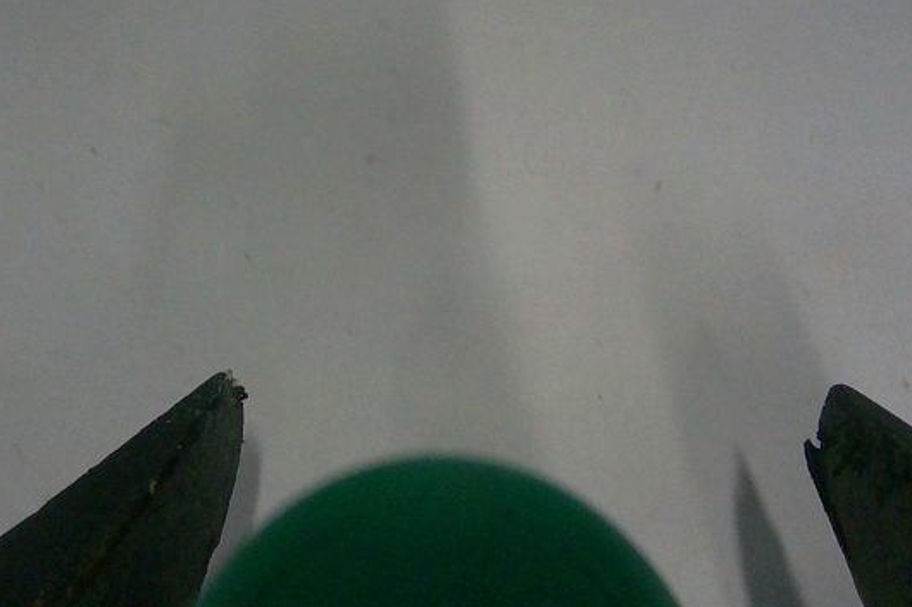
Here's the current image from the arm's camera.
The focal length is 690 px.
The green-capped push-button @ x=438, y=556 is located 31 mm from the end effector's fingertips.
